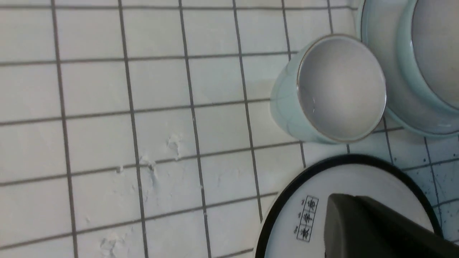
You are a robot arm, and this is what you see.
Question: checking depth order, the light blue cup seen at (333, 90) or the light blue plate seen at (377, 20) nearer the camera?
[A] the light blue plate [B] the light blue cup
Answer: [B] the light blue cup

